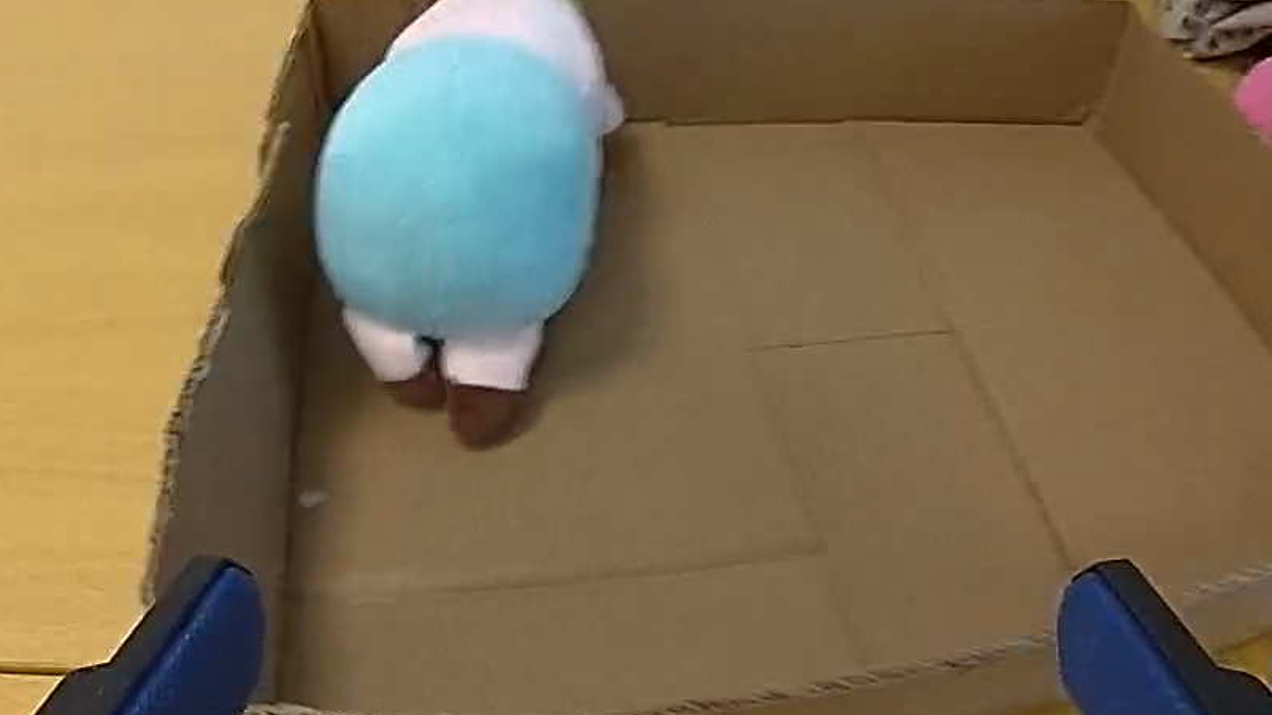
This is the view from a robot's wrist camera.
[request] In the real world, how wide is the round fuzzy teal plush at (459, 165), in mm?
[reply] The round fuzzy teal plush at (459, 165): about 93 mm.
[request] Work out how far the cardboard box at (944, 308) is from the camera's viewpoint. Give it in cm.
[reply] Estimated at 40.1 cm.
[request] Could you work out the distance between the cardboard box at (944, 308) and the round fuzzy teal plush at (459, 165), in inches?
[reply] My estimate is 8.6 in.
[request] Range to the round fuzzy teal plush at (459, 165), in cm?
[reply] That's 28.8 cm.
